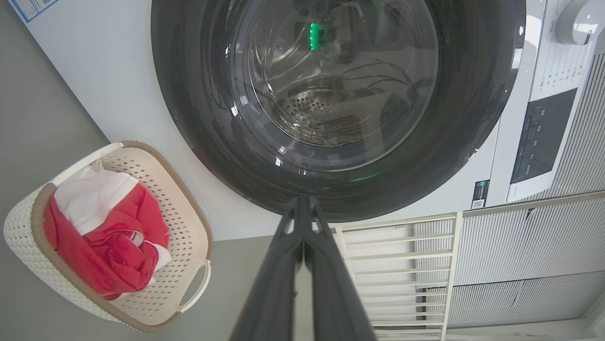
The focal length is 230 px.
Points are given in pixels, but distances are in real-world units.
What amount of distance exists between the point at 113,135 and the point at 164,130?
0.129 meters

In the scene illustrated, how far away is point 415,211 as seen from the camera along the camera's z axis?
0.462m

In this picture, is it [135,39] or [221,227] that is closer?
[135,39]

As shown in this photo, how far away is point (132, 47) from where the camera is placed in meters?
0.391

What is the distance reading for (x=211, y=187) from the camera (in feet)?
1.622

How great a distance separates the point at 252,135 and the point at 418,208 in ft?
1.179

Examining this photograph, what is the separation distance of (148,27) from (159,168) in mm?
248

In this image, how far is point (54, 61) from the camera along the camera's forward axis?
42.4 centimetres

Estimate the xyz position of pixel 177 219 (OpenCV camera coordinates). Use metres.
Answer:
(-0.277, 0.087, 0.510)

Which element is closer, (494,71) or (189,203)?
(494,71)

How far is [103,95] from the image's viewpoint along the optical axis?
441 millimetres

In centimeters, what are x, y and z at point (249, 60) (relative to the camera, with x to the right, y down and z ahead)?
(-9.0, -20.5, 39.3)

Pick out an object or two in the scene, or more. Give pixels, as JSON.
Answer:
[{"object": "perforated steel drum", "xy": [312, 101]}, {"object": "glass", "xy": [340, 71]}]

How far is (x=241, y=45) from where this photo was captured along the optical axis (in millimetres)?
378

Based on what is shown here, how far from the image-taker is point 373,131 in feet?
1.390

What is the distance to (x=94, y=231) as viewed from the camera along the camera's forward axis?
363 millimetres

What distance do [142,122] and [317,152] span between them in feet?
1.161
